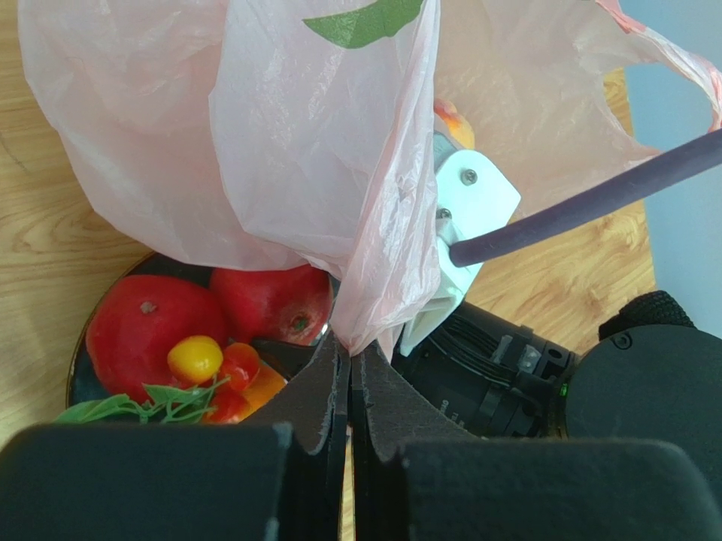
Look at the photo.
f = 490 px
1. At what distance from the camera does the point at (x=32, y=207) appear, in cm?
Around 28.7 centimetres.
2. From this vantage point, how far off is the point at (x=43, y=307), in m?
Around 0.291 metres.
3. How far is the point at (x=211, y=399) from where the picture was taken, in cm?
Around 25.8 centimetres.
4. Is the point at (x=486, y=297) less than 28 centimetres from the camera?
No.
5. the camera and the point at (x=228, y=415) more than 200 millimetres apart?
Yes.
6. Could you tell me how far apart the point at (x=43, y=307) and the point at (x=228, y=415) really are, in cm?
Around 13.8 centimetres.
